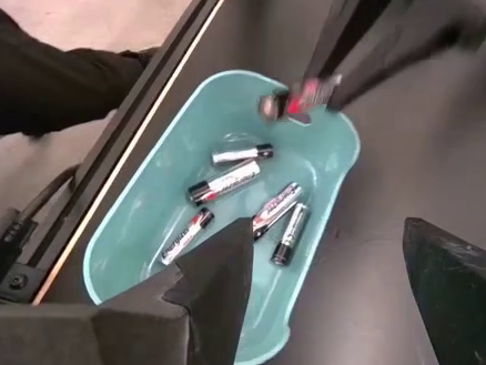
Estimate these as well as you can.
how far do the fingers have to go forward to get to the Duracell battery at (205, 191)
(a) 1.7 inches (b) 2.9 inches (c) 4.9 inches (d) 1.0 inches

(c) 4.9 inches

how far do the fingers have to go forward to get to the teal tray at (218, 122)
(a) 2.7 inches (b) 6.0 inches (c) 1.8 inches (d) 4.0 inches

(b) 6.0 inches

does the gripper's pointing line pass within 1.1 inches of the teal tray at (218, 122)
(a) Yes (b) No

(b) No

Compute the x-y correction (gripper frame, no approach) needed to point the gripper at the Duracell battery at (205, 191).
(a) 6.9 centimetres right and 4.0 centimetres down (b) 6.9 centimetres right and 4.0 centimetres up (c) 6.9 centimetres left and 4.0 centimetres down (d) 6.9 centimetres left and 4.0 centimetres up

(c) 6.9 centimetres left and 4.0 centimetres down

